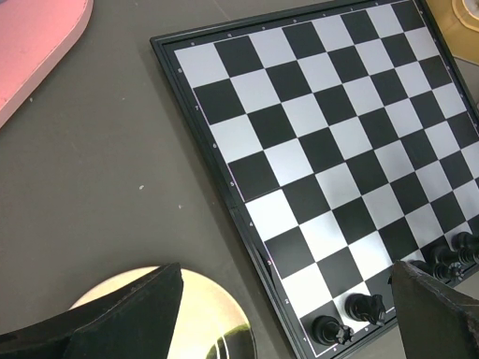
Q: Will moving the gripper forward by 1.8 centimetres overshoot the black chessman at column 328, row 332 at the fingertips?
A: no
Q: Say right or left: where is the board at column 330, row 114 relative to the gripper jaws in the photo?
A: right
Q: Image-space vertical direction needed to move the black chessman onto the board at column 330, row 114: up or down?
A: up
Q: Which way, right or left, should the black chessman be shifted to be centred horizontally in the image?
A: left
